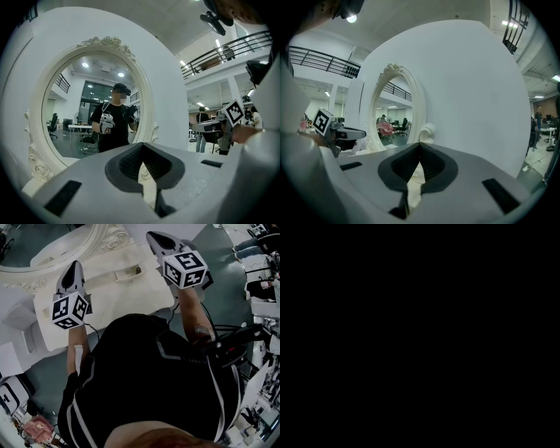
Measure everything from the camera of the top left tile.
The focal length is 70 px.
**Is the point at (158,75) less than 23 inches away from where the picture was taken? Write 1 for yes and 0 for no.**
1

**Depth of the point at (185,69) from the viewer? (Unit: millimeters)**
2402 millimeters from the camera.

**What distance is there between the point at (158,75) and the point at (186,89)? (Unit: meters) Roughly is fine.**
About 2.72 meters.

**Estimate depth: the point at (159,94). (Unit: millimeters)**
I'd estimate 419 millimeters.

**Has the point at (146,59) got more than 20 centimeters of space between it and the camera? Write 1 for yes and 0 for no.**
1

